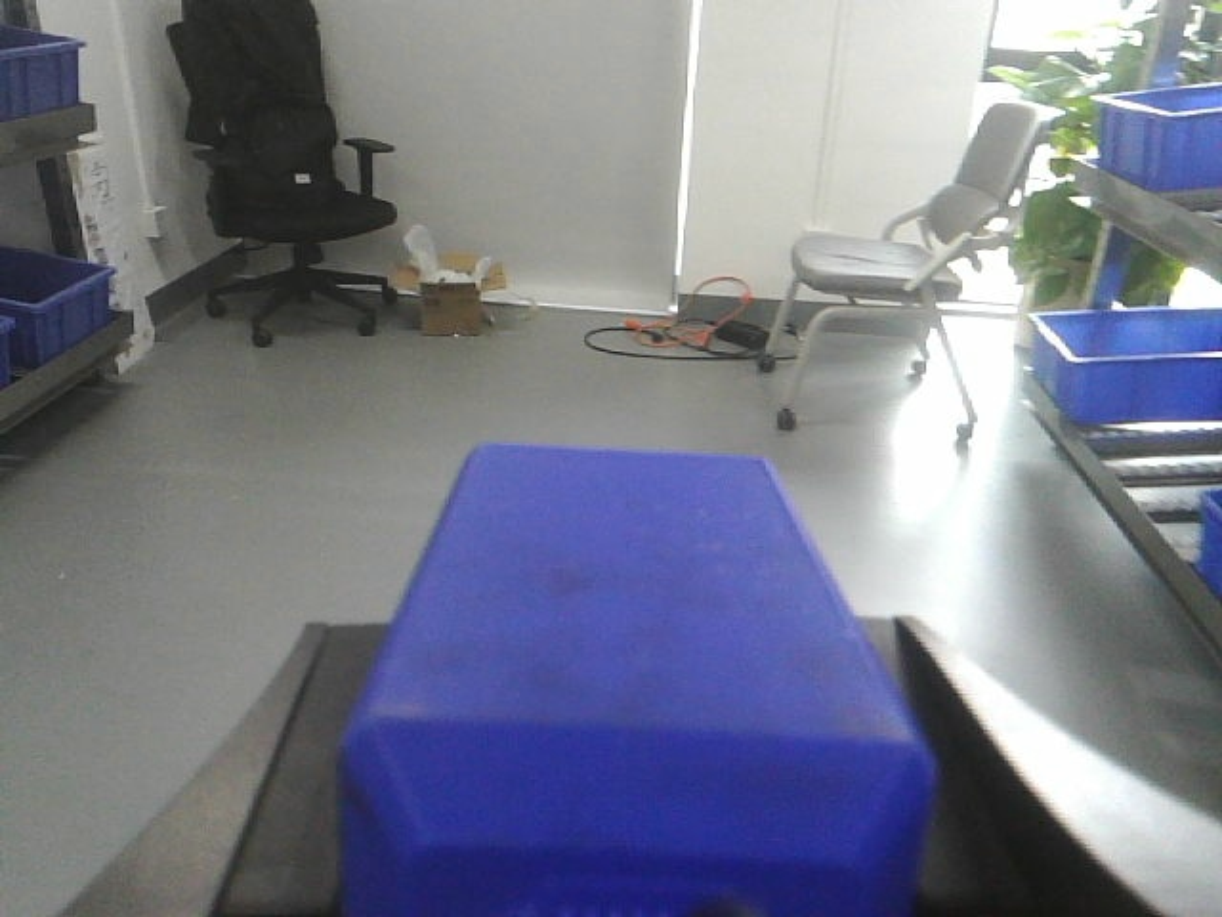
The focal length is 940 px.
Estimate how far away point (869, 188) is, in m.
3.017
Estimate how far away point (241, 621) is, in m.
1.743
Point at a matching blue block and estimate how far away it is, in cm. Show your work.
Location: (621, 633)
Edge pixels: (369, 681), (894, 681)
Span in the image = 894 - 369 = 525 px
Real span: about 4.2 cm
Depth = focal length * real span / span in the image = 940 * 4.2 / 525 = 7.5 cm
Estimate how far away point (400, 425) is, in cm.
250.0
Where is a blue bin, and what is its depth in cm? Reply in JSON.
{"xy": [1131, 365], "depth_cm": 187.7}
